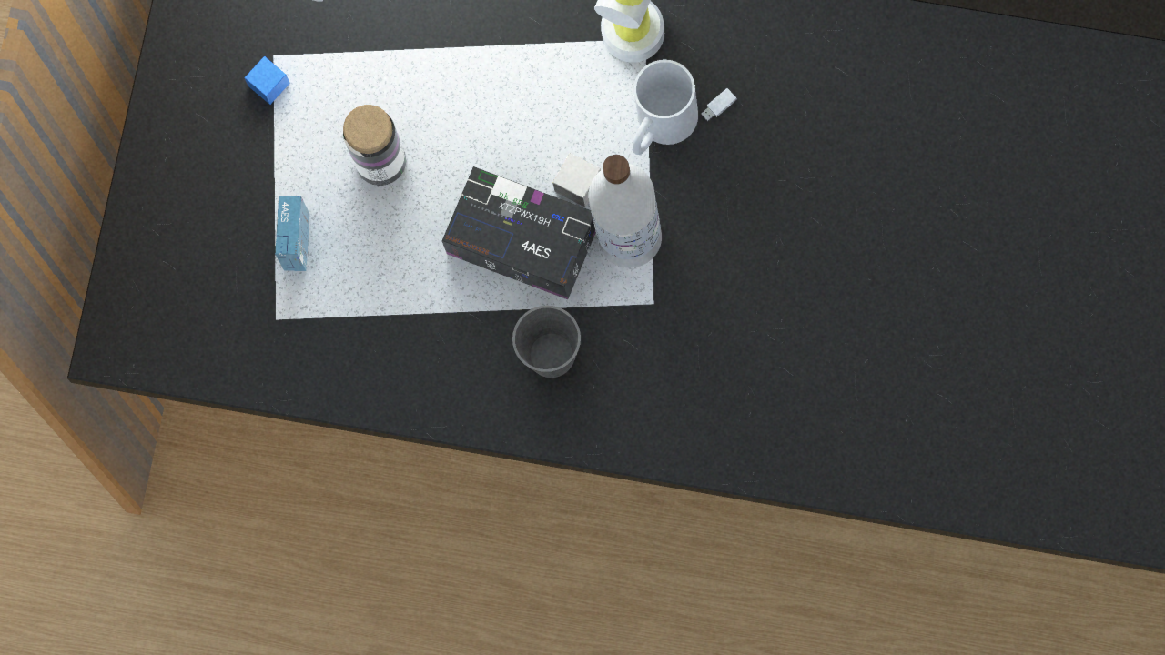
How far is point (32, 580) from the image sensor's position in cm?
563.5

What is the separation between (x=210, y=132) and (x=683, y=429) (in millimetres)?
681

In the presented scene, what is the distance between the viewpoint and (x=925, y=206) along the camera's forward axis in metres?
4.805

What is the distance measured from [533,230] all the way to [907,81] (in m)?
0.488

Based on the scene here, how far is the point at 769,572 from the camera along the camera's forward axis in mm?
5571

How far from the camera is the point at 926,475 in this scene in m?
4.728

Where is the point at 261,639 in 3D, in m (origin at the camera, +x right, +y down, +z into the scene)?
(-0.443, 0.432, 5.594)

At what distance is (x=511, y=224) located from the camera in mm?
4767

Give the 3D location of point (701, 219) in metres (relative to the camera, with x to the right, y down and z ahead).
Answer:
(0.141, -0.128, 4.819)

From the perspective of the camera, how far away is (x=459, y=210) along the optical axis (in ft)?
15.667

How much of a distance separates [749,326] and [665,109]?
28.5 centimetres

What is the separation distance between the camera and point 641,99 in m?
4.827

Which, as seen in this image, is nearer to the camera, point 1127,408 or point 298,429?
point 1127,408

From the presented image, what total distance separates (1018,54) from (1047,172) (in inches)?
5.94

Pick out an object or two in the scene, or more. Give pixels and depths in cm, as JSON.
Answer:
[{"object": "block", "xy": [267, 80], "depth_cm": 485.6}, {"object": "mug", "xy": [664, 105], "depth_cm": 485.1}]

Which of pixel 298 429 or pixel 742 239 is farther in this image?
pixel 298 429

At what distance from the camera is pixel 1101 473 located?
471.5 cm
